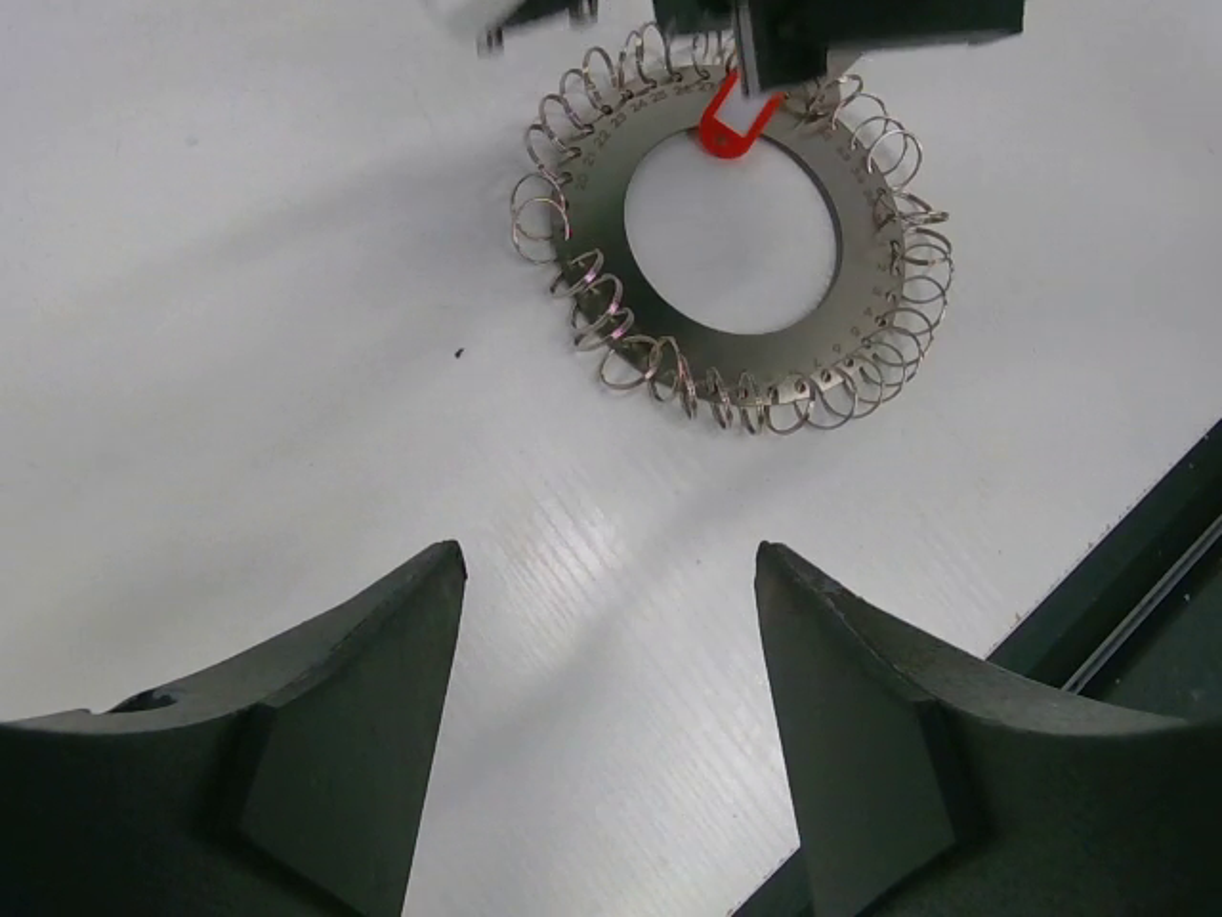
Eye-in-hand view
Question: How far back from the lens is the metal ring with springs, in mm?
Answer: Measured from the camera, the metal ring with springs is 284 mm away.

